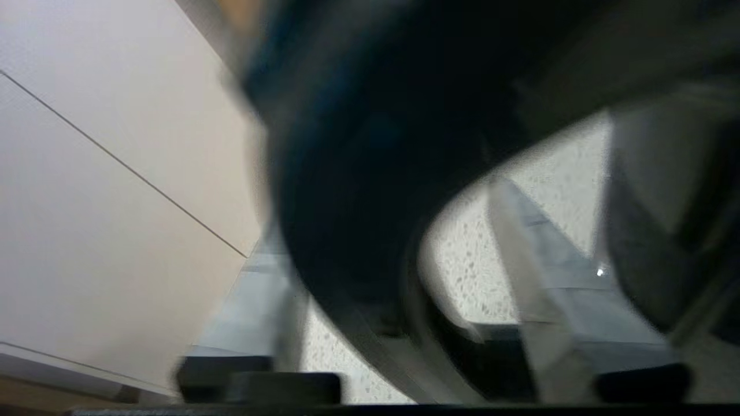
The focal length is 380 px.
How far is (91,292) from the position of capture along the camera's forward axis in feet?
3.478

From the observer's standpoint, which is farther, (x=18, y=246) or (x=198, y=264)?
(x=198, y=264)

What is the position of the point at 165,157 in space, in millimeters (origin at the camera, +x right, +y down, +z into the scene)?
(-665, -177, 1211)

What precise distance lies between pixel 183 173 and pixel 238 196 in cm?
24.0

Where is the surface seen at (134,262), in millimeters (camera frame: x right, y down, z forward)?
(-730, 157, 1151)

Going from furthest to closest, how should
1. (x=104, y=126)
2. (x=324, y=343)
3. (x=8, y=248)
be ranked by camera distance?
(x=104, y=126) → (x=8, y=248) → (x=324, y=343)

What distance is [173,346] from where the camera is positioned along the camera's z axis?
4.184 feet

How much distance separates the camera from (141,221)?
116.0 cm

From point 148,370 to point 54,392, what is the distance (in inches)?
13.19

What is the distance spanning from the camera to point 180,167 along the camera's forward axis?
49.38 inches

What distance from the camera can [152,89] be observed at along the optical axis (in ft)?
3.810

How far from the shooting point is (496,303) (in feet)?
0.790

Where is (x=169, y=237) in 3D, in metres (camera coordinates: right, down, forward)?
(-0.670, 0.084, 1.241)

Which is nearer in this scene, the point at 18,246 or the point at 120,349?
the point at 18,246

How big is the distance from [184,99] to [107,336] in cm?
78.1

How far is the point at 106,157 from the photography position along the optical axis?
1.073m

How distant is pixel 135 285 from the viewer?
3.803 ft

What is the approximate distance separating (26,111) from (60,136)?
8.4cm

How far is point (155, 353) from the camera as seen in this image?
1224 mm

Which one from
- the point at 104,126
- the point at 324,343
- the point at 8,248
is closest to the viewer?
the point at 324,343

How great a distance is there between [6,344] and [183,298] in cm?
46.4

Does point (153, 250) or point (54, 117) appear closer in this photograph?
point (54, 117)

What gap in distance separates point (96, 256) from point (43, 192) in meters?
0.217
